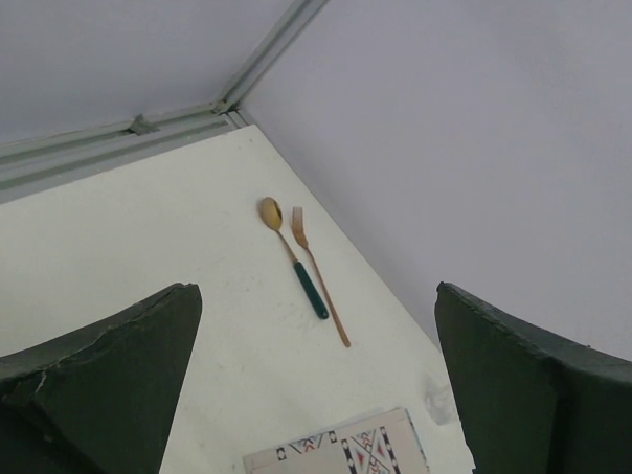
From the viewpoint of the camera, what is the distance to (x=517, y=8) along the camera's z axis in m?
0.522

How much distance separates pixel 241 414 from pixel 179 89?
0.444 metres

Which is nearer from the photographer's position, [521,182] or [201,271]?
[201,271]

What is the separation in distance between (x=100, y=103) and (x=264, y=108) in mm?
292

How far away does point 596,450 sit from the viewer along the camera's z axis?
63 mm

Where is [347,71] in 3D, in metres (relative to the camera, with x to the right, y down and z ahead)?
(0.049, -0.253, 0.631)

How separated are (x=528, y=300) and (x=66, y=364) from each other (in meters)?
0.706

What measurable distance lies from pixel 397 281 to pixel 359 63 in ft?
1.205

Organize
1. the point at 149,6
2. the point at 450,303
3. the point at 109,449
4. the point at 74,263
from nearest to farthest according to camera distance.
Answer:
the point at 109,449
the point at 450,303
the point at 74,263
the point at 149,6

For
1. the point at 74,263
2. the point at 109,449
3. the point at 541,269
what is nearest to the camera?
the point at 109,449

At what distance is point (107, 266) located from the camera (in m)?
0.364

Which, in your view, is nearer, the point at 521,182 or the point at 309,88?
the point at 521,182

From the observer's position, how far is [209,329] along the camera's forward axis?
0.406 metres

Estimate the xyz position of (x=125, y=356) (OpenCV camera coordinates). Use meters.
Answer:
(-0.044, 0.028, 0.094)

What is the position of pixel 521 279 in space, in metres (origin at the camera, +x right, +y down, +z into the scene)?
(0.327, 0.068, 0.649)

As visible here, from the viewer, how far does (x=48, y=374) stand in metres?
0.068

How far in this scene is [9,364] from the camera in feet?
0.241

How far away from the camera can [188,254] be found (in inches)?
17.25

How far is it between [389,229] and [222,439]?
1.465 feet

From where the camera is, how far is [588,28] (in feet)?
1.647

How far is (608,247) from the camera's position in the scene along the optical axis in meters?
0.587

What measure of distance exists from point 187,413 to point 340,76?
516 mm

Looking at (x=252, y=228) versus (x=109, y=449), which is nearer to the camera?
(x=109, y=449)
